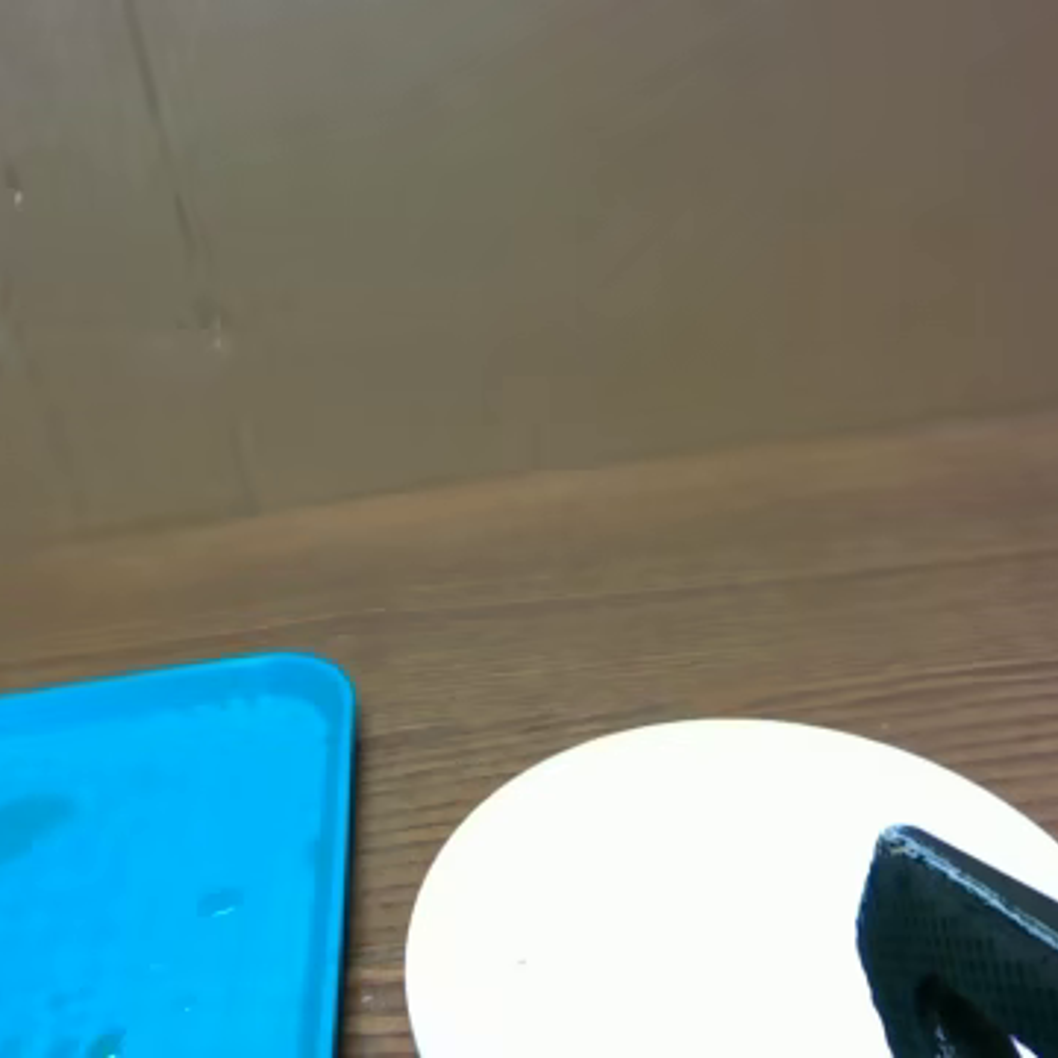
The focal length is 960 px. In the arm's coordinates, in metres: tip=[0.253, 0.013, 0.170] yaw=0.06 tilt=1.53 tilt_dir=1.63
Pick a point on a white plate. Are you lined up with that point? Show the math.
White plate: pixel (648, 883)
Spot straight below the gripper: below the picture
Offset right in the picture ≈ 0.049 m
Offset up in the picture ≈ 0.150 m
Picture right, in the arm's axes = (cos(yaw), sin(yaw)) = (cos(0.06), sin(0.06)) = (0.998, 0.060)
Picture up, in the arm's axes = (-sin(yaw), cos(yaw)) = (-0.060, 0.998)
Move = offset right × picture right + offset up × picture up = 0.049 × (0.998, 0.060) + 0.150 × (-0.060, 0.998) = (0.040, 0.153) m
New position = tip + move = (0.253, 0.013) + (0.040, 0.153) = (0.293, 0.166) m
Distance to move = √(0.040² + 0.153²) = 0.158 m
Lined up (within 0.02 m)? 0.158 ≥ 0.02, so no
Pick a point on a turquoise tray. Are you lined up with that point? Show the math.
Turquoise tray: pixel (130, 797)
Spot straight below the gripper: below the picture
Offset right in the picture ≈ -0.145 m
Offset up in the picture ≈ 0.231 m
Picture right, in the arm's axes = (cos(yaw), sin(yaw)) = (cos(0.06), sin(0.06)) = (0.998, 0.060)
Picture up, in the arm's axes = (-sin(yaw), cos(yaw)) = (-0.060, 0.998)
Move = offset right × picture right + offset up × picture up = -0.145 × (0.998, 0.060) + 0.231 × (-0.060, 0.998) = (-0.159, 0.222) m
New position = tip + move = (0.253, 0.013) + (-0.159, 0.222) = (0.094, 0.235) m
Distance to move = √((-0.159)² + 0.222²) = 0.273 m
Lined up (within 0.02 m)? 0.273 ≥ 0.02, so no
